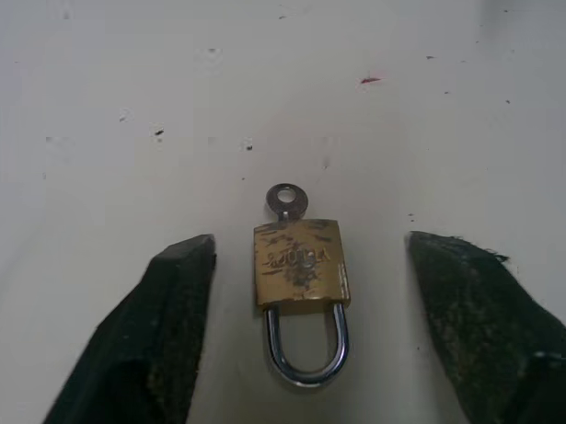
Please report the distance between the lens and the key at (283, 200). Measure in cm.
11.1 cm
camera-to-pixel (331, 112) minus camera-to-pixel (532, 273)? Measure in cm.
3.9 cm
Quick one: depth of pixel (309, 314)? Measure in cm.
9.5 cm
